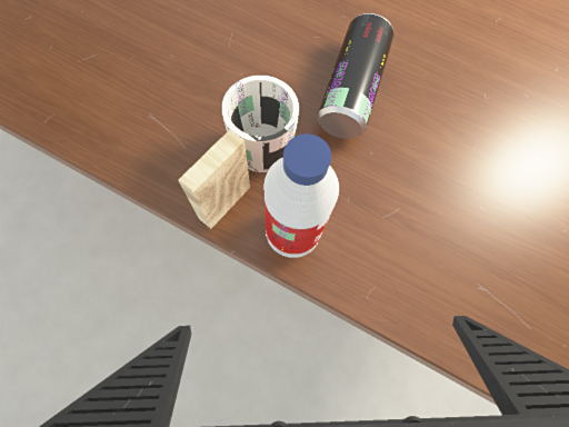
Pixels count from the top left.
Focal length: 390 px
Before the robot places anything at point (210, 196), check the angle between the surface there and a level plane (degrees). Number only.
90
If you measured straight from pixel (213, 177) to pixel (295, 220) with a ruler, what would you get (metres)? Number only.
0.082
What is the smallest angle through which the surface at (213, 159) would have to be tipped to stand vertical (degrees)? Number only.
89
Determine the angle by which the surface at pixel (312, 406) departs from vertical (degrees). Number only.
90
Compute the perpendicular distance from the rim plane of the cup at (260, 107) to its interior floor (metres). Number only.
0.073
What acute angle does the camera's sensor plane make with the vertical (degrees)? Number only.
71
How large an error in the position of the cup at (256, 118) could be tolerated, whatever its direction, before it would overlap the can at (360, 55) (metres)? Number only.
0.031
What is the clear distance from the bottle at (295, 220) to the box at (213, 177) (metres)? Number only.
0.036
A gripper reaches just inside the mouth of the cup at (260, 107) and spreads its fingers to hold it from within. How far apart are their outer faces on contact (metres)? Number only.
0.060
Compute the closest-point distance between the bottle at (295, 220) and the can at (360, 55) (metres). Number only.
0.088
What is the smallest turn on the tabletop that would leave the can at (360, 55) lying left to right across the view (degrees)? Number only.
72
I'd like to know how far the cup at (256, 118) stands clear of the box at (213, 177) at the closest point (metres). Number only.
0.009
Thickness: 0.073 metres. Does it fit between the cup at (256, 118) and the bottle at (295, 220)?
no
